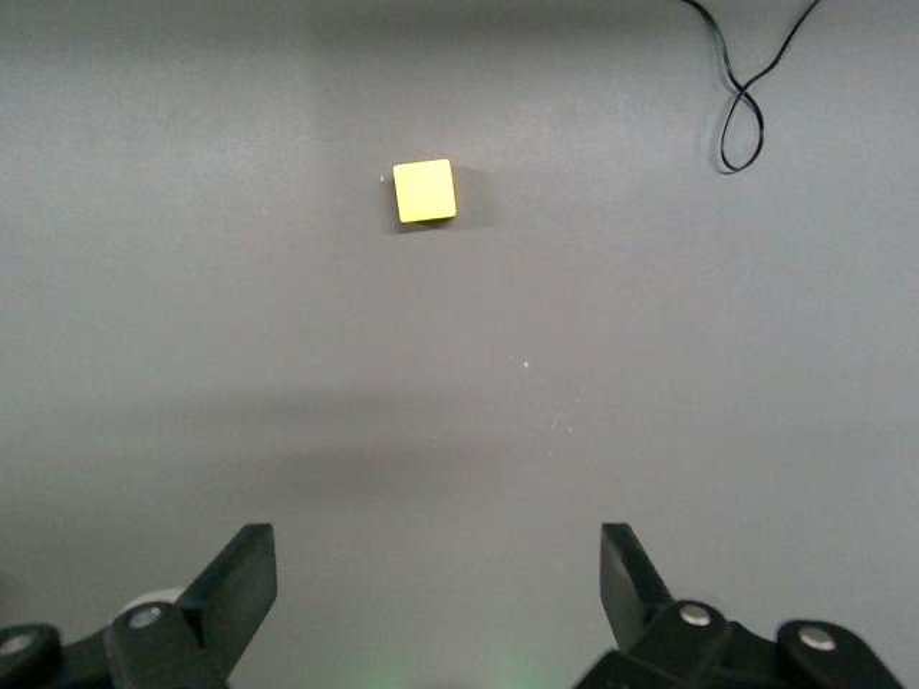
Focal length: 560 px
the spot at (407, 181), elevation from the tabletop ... 4.6 cm
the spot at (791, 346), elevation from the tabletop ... 0.0 cm
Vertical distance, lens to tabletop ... 56.2 cm
